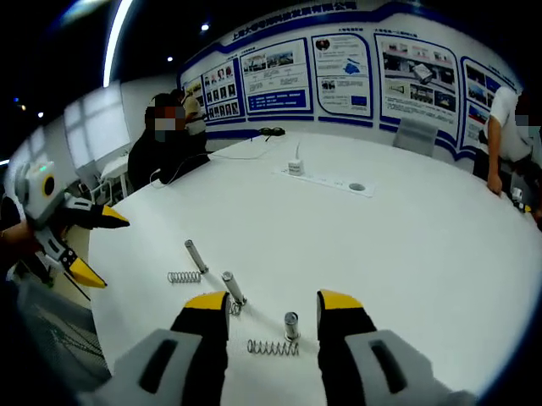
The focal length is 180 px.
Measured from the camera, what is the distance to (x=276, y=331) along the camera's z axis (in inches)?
6.36

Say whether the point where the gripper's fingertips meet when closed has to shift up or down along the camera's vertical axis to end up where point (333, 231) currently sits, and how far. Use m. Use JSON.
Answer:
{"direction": "up", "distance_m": 0.024}

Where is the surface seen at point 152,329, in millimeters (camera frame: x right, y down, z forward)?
(-159, 158, 152)

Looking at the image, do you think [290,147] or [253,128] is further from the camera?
[253,128]

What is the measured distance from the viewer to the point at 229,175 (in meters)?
0.537

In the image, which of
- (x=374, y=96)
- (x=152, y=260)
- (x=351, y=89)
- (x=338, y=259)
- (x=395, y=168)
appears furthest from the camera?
(x=351, y=89)

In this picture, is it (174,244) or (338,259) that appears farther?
(174,244)

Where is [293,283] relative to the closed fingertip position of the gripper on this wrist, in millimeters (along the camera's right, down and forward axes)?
(21, 34, 88)

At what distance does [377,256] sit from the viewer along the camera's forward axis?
0.746ft

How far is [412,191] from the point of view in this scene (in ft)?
1.198

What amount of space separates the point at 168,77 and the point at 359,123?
180.86 inches

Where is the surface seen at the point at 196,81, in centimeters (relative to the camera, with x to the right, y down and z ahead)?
(-168.9, -276.6, 284.9)

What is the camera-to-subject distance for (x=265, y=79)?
6.817 feet

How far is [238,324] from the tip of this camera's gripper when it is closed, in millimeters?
95

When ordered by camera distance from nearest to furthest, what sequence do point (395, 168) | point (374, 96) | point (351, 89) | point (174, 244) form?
point (174, 244)
point (395, 168)
point (374, 96)
point (351, 89)

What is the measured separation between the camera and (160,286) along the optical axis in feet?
0.700

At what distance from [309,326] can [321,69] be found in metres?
2.336

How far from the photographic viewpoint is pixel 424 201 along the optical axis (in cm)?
32.3

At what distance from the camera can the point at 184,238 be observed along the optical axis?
1.007ft

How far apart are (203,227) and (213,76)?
137.93 inches

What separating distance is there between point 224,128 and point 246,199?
10.855 ft

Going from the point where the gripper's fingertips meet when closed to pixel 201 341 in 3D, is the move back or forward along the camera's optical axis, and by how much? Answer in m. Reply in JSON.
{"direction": "back", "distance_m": 0.075}

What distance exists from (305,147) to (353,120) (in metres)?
1.504

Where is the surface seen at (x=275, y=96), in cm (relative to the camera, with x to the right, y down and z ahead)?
(2.2, -159.7, 217.0)

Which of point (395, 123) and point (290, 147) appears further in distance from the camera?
point (395, 123)

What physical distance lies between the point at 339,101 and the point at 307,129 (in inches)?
23.76

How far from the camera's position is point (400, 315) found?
14.4 centimetres
